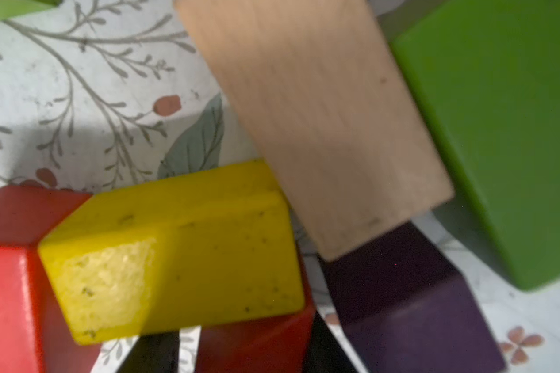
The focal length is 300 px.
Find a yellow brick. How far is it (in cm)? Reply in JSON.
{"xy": [174, 254], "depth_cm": 6.7}
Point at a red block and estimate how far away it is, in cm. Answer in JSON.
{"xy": [14, 366], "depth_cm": 7.8}
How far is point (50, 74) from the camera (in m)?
0.088
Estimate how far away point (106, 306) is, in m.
0.071
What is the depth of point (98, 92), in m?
0.088
